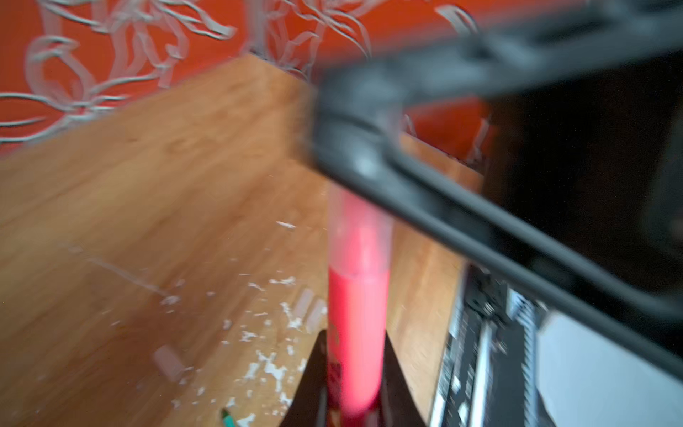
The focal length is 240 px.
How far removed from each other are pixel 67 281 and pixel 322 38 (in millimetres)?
678

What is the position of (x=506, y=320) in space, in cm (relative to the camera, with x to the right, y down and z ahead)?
(25.1, 17.0, 38.0)

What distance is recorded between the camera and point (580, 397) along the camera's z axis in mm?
338

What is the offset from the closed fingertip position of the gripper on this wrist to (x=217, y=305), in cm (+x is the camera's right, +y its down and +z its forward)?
(-17.0, 7.2, 22.0)

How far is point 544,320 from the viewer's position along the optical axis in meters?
0.395

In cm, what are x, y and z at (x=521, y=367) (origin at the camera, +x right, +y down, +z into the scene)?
(25.1, 21.9, 34.6)

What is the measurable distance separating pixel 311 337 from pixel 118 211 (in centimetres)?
33.7

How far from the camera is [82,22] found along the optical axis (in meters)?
0.407

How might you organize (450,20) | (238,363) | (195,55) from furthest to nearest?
(195,55) → (450,20) → (238,363)

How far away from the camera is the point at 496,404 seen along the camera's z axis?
1.028 ft

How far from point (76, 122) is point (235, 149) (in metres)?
0.293

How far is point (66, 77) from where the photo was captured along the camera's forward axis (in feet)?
1.373

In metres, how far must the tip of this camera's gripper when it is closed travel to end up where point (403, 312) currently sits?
0.294

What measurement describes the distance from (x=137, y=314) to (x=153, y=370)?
68 millimetres

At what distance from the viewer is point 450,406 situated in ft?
1.000

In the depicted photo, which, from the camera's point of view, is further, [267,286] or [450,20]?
[450,20]

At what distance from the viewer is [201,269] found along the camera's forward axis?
336mm

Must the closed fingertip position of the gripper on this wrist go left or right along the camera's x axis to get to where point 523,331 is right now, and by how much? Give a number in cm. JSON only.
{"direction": "right", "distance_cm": 27.7}

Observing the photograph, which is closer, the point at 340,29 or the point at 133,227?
the point at 133,227

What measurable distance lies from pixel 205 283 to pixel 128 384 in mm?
114

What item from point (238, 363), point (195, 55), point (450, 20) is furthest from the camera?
point (195, 55)

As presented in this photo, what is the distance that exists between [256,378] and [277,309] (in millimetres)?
74

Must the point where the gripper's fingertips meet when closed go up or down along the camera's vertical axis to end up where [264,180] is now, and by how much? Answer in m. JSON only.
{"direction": "up", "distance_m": 0.093}

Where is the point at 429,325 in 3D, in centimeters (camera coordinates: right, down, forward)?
(12.1, 16.6, 35.4)

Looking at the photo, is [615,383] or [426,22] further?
[426,22]

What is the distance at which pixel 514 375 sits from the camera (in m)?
0.338

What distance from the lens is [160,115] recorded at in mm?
485
